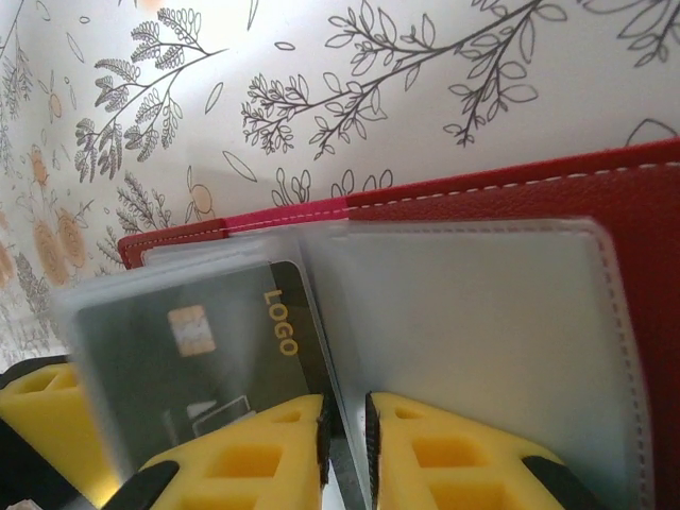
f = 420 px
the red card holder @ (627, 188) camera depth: 53 mm.
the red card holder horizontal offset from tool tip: 35 mm to the right.
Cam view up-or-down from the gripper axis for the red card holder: Up.
